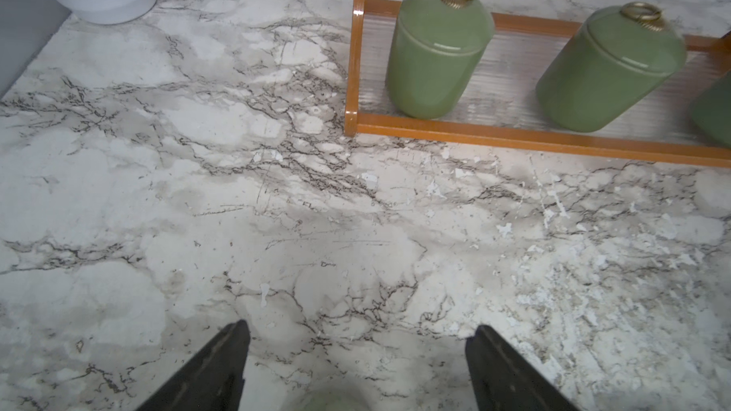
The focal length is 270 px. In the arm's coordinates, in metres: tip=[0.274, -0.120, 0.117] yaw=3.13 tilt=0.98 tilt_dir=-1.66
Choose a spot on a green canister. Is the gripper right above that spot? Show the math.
Green canister: pixel (625, 51)
Going straight down, the gripper lands at: (339, 337)
Gap right in the picture ≈ 0.205 m
Gap up in the picture ≈ 0.175 m
Picture right, in the arm's axes = (cos(yaw), sin(yaw)) = (cos(3.13), sin(3.13)) = (-1.000, 0.012)
Picture up, in the arm's axes = (-sin(yaw), cos(yaw)) = (-0.012, -1.000)
Move = gap right × picture right + gap up × picture up = 0.205 × (-1.000, 0.012) + 0.175 × (-0.012, -1.000) = (-0.207, -0.173) m
Target = tip + move = (0.274, -0.120) + (-0.207, -0.173) = (0.067, -0.293) m
Distance to move = √((-0.207)² + (-0.173)²) = 0.270 m
Lined up (within 0.02 m)? 0.270 ≥ 0.02, so no
